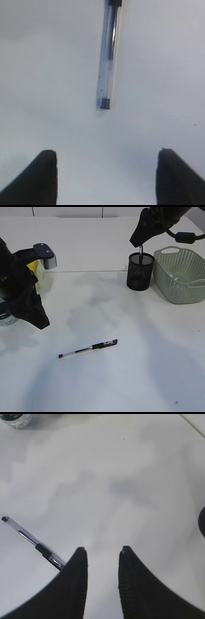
The planar move that aligns the end effector with the pen located at 111,33 is 0.4 cm to the right and 2.8 cm up.
The pen located at 111,33 lies ahead of the gripper tips, along the gripper axis, by 14.4 cm.
